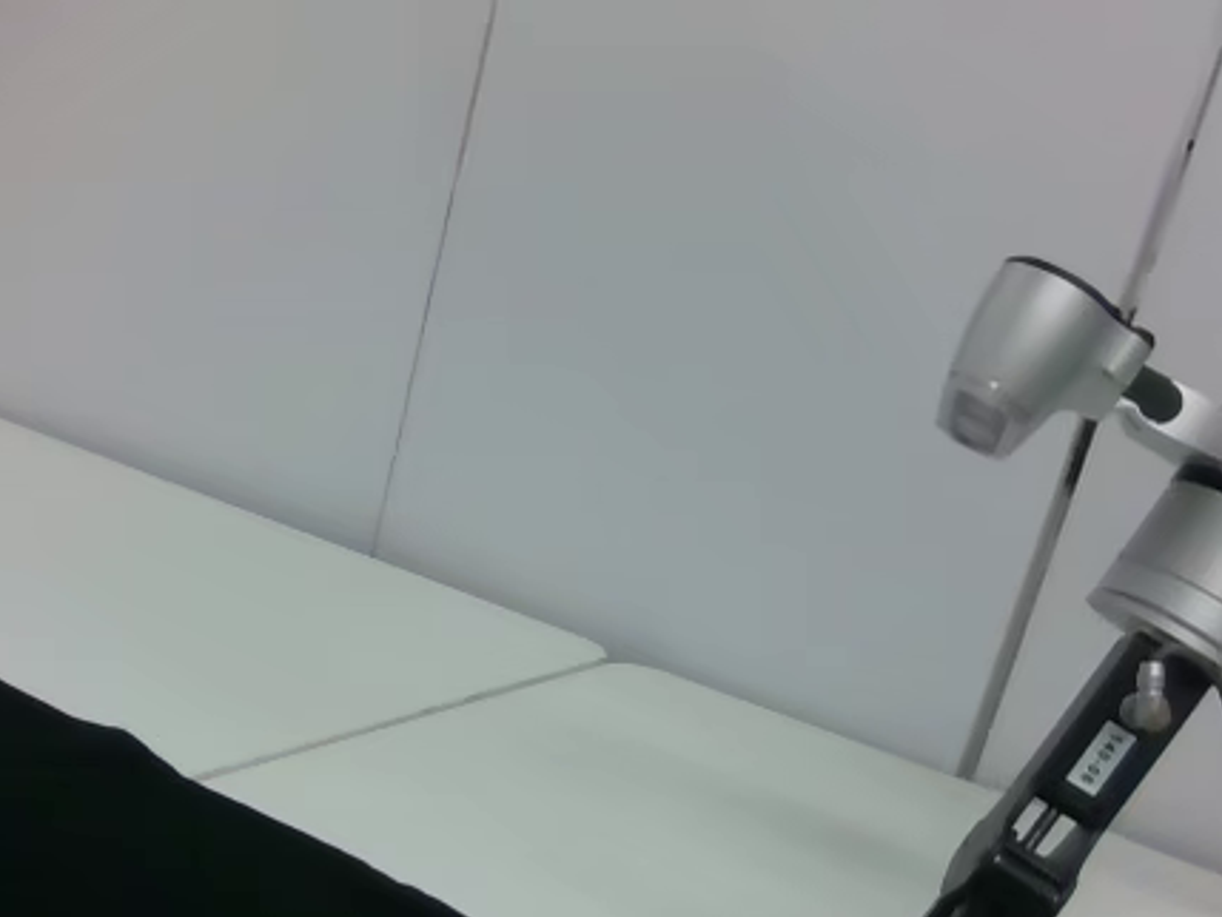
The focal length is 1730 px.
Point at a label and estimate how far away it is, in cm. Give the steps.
Pixel: (1115, 741)
Endpoints: (1080, 787), (1124, 728)
Apparent size = √((1124 − 1080)² + (787 − 728)²) = 74 px
True size ≈ 2.2 cm
Distance = focal length × true size / apparent size = 1730 × 2.2 / 74 = 51.4 cm
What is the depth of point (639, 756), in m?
0.835
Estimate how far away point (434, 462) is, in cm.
106.1
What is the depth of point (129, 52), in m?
1.122
